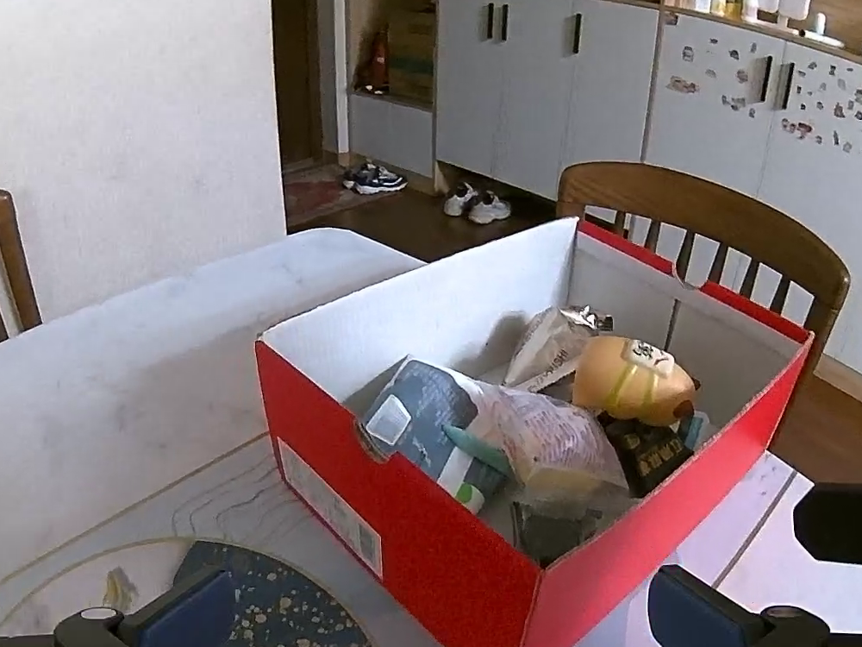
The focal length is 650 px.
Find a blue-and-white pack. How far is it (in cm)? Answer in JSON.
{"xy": [422, 413], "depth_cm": 38.6}
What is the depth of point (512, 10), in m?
2.019
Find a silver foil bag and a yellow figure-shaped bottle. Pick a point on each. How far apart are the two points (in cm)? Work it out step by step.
Silver foil bag: at (549, 344), depth: about 43.4 cm
Yellow figure-shaped bottle: at (631, 379), depth: about 36.7 cm
Difference across the image: about 4.6 cm
Depth difference = 43.4 - 36.7 = 6.7 cm
Total distance = sqrt(difference across the image^2 + depth difference^2) = sqrt(4.6^2 + 6.7^2) = 8.1 cm
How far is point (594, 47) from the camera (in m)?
1.867
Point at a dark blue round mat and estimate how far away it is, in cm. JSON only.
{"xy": [276, 646], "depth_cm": 31.8}
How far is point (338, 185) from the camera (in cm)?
290.2
